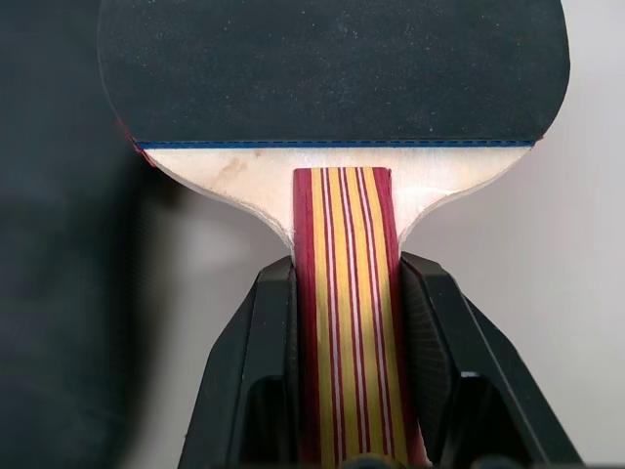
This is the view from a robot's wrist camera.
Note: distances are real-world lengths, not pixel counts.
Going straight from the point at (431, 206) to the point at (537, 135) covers 4.1 centimeters.
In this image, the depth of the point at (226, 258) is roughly 14.8 centimeters.
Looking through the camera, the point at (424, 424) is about 6.9 centimeters away.
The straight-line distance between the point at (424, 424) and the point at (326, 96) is 8.5 centimeters.
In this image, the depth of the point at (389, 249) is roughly 8.8 centimeters.
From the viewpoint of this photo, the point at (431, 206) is 10.4 centimeters away.
